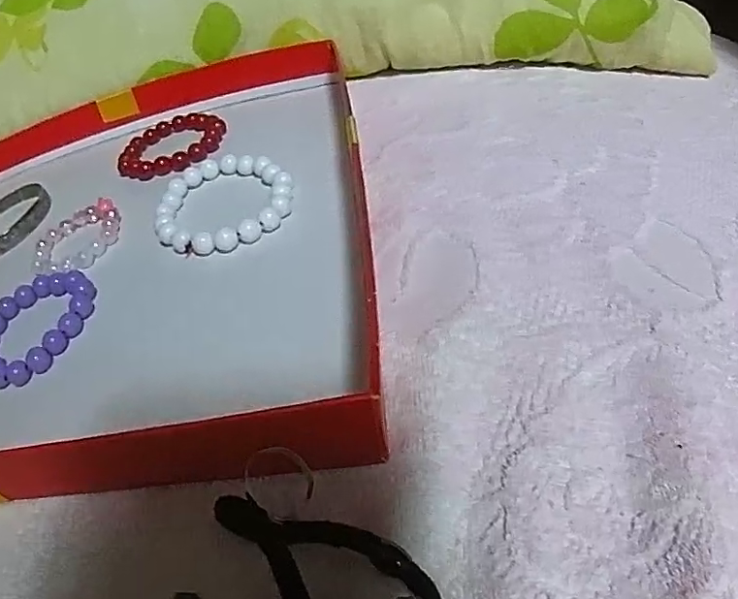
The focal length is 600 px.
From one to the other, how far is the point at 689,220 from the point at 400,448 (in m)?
0.171

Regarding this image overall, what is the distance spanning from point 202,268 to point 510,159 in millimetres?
149

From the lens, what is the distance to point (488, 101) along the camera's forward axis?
323 mm

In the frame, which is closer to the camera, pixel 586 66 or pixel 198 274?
pixel 198 274

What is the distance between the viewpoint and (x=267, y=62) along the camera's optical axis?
337 mm

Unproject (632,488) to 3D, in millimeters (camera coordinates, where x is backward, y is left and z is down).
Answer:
(-149, -75, 48)

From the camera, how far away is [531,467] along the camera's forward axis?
15.7 centimetres

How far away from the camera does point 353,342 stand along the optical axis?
0.191m

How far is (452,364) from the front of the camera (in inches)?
7.29

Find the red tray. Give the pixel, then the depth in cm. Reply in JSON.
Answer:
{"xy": [87, 461], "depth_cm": 14.7}

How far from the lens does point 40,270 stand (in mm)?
246

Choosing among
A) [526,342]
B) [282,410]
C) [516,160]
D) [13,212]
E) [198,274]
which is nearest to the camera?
[282,410]

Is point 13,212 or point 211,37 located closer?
point 13,212

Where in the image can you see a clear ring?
(307,472)

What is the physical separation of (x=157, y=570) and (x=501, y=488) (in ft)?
0.317

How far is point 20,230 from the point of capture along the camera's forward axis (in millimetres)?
278

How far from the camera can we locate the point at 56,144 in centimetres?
35.1

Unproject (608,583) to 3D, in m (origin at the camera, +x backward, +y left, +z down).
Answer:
(-0.129, -0.063, 0.067)

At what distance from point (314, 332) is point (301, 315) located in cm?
1.0
